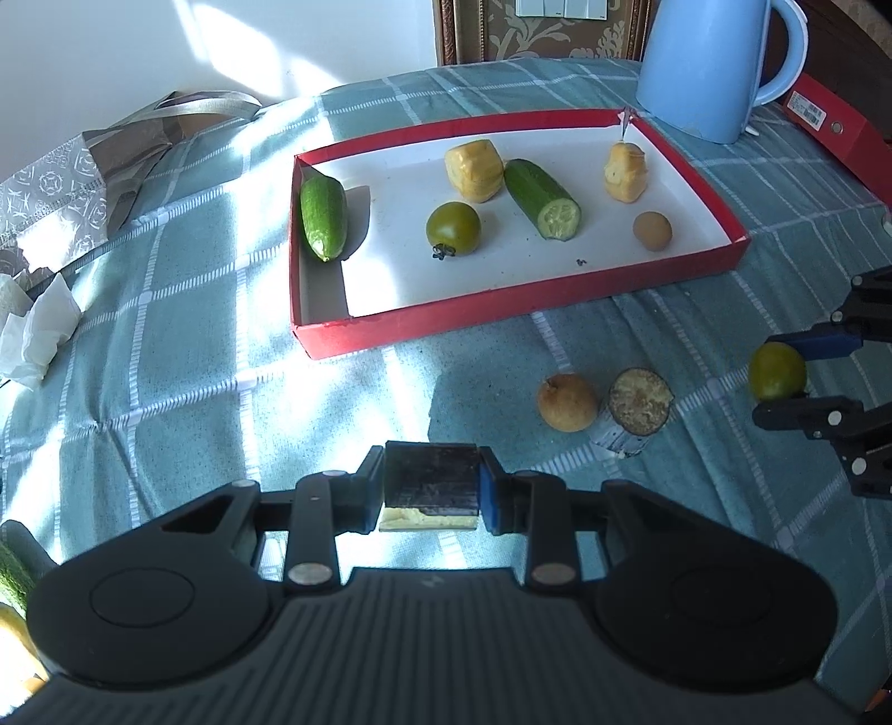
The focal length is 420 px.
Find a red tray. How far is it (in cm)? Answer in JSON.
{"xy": [502, 310], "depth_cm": 23.1}
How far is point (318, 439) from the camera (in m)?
0.21
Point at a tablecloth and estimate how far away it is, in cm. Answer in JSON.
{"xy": [168, 363], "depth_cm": 24.1}
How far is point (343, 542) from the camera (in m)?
0.18
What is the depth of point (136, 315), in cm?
26.5
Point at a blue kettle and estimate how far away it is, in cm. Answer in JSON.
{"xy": [708, 62], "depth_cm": 29.2}
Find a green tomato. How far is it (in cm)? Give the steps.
Location: (453, 227)
Opposite edges: (426, 234), (480, 224)
Apparent size = sqrt((480 - 426)^2 + (234 - 224)^2) = 55 px
True size ≈ 3.5 cm
Distance from the camera = focal length * true size / apparent size = 420 * 3.5 / 55 = 26.7 cm
